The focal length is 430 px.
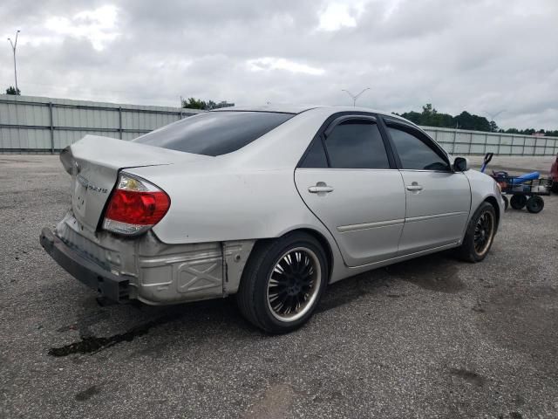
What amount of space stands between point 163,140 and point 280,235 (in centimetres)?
126

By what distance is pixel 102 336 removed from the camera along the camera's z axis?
109 inches

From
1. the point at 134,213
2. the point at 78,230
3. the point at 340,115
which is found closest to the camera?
the point at 134,213

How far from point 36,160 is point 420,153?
17.2 metres

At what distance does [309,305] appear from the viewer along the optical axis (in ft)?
9.95

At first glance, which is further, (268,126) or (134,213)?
(268,126)

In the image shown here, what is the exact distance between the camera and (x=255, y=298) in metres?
2.68

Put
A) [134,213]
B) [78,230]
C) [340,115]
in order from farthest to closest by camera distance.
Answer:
[340,115] > [78,230] > [134,213]

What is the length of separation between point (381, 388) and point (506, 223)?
20.0 feet

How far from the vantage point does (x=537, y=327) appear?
320 cm

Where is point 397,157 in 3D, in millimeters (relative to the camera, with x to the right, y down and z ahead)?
(1014, -445, 3680)

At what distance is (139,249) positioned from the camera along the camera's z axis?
2309mm

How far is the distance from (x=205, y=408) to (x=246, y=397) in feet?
0.73

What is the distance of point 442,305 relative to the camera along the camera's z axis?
11.7 ft

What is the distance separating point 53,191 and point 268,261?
7.05 meters

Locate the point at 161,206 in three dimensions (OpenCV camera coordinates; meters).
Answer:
(-0.62, -0.02, 2.29)

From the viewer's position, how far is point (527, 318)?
3.37 m

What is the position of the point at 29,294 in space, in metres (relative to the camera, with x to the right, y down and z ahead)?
(-1.97, 0.67, 3.38)

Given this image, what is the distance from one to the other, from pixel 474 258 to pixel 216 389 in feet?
11.6

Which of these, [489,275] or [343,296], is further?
[489,275]

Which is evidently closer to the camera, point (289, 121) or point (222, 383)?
point (222, 383)

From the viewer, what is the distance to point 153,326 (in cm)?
294

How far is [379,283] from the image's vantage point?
4.03 metres
